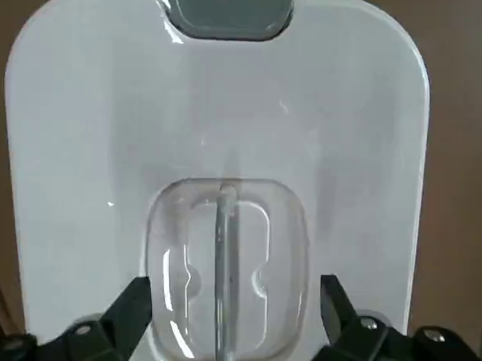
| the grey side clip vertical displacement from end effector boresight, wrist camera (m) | 0.134 up |
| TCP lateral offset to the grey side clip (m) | 0.006 to the right |
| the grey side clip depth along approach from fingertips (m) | 0.013 |
